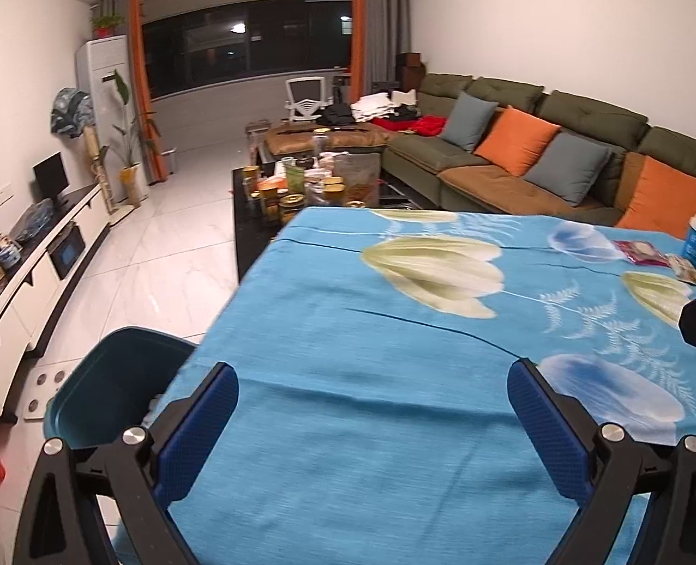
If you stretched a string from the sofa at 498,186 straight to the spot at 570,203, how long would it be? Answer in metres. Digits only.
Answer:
0.384
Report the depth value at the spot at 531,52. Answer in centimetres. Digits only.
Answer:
174.8
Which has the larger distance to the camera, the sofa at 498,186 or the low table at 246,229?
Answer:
sofa
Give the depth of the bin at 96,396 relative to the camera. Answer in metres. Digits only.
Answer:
0.299
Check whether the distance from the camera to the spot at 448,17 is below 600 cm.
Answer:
yes
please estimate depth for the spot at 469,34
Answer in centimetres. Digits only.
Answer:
228.7
